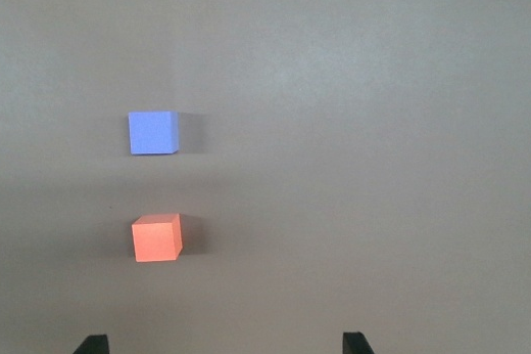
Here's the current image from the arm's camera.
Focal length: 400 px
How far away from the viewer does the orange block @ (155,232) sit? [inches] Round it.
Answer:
24 inches or so.
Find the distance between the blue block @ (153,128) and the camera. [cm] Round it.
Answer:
It's 57 centimeters away.
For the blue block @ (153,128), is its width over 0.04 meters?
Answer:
Yes
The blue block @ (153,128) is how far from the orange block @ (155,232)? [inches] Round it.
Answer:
About 6 inches.
